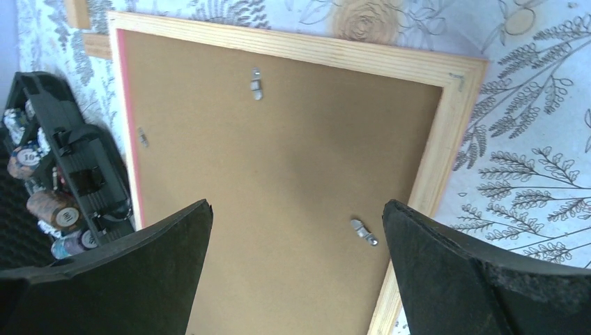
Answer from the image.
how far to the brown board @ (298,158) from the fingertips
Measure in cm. About 8.0 cm
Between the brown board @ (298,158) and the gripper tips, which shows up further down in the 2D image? The gripper tips
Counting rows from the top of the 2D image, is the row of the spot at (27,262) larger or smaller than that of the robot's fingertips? Larger
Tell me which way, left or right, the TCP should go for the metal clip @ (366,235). Right
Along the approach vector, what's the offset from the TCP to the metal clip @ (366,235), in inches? About 0.7 in
